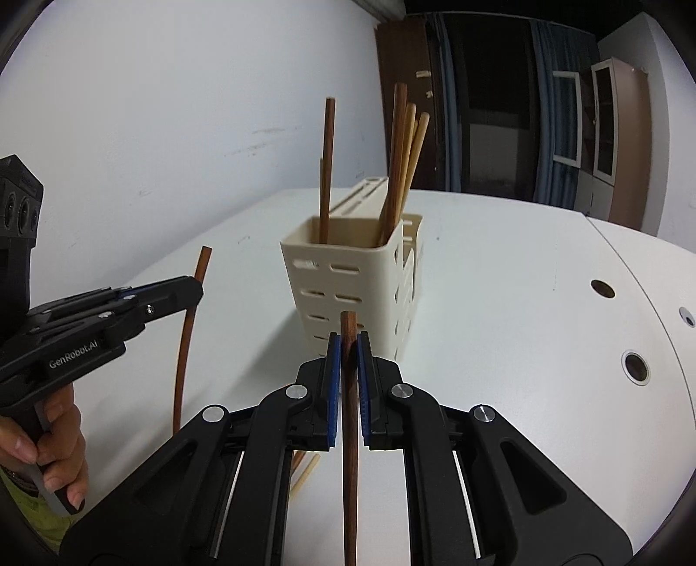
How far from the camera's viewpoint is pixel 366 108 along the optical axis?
1749 mm

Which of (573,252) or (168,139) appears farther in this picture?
(168,139)

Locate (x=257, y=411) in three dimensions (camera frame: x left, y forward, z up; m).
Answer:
(0.026, 0.068, -0.039)

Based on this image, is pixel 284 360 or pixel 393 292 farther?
pixel 284 360

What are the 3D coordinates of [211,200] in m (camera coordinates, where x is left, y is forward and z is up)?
(0.479, 0.837, 0.266)

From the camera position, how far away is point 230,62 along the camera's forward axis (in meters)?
0.709

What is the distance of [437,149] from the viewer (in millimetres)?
2067

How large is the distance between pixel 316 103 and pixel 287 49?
1.208 feet

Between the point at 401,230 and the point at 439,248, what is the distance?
1.146 feet

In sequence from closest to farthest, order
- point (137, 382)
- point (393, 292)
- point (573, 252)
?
point (393, 292), point (137, 382), point (573, 252)

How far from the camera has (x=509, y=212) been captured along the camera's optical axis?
0.655 meters

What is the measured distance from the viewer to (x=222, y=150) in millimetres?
826

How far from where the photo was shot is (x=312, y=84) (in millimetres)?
1157

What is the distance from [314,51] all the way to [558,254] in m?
1.503

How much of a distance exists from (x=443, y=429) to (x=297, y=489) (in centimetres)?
18.4

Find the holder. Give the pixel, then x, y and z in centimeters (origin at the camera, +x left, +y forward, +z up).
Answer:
(348, 278), at (-0.1, 16.6, -0.2)

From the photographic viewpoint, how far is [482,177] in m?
2.999

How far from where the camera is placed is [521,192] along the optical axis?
278.3 centimetres
